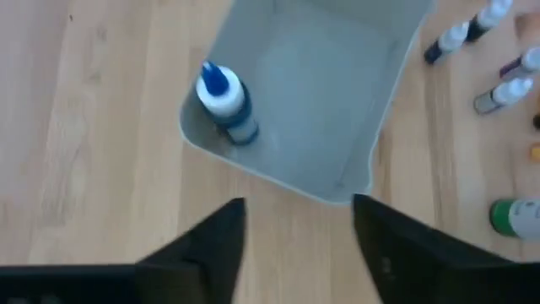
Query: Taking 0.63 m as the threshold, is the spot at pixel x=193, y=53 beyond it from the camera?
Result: no
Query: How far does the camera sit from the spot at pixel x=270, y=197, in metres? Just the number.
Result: 0.255
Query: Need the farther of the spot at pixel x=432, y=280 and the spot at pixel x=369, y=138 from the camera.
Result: spot at pixel x=369, y=138
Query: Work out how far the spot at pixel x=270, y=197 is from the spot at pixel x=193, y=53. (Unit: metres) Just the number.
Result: 0.167
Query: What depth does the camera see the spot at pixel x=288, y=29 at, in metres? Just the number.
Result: 0.278
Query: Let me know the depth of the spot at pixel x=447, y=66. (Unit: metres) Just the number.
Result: 0.268
